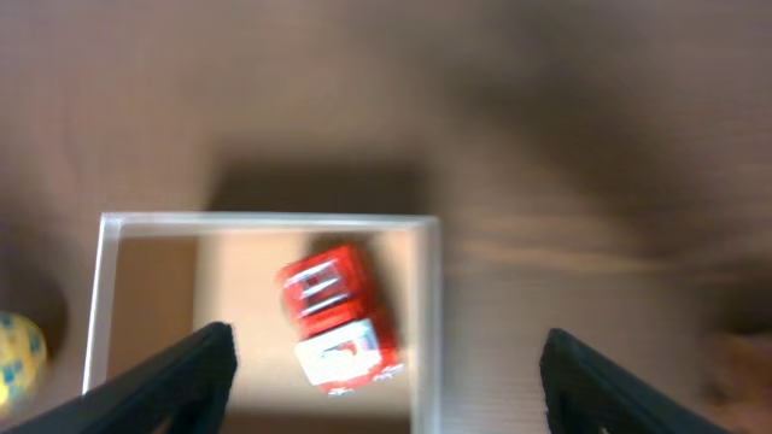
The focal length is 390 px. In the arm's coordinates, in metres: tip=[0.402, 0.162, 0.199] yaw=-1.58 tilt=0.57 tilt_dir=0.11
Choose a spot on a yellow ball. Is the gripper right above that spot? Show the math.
Yellow ball: pixel (22, 344)
Where the gripper would land: (404, 299)
Error right in the image ≈ -0.274 m
Error up in the image ≈ -0.033 m
Image right, in the arm's axes = (cos(yaw), sin(yaw)) = (cos(-1.58), sin(-1.58)) = (-0.009, -1.000)
Image up, in the arm's axes = (-sin(yaw), cos(yaw)) = (1.000, -0.009)
Move = error right · image right + error up · image up = -0.274 · (-0.009, -1.000) + (-0.033) · (1.000, -0.009) = (-0.031, 0.274) m
New position = tip + move = (0.402, 0.162) + (-0.031, 0.274) = (0.371, 0.436) m
Length of the move = √((-0.031)² + 0.274²) = 0.276 m
Lined up (within 0.02 m)? 0.276 ≥ 0.02, so no
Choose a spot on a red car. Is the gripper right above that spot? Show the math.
Red car: pixel (346, 353)
Where the gripper would land: (404, 299)
Error right in the image ≈ -0.033 m
Error up in the image ≈ -0.027 m
Image right, in the arm's axes = (cos(yaw), sin(yaw)) = (cos(-1.58), sin(-1.58)) = (-0.009, -1.000)
Image up, in the arm's axes = (-sin(yaw), cos(yaw)) = (1.000, -0.009)
Move = error right · image right + error up · image up = -0.033 · (-0.009, -1.000) + (-0.027) · (1.000, -0.009) = (-0.027, 0.033) m
New position = tip + move = (0.402, 0.162) + (-0.027, 0.033) = (0.375, 0.195) m
Length of the move = √((-0.027)² + 0.033²) = 0.043 m
Lined up (within 0.02 m)? 0.043 ≥ 0.02, so no
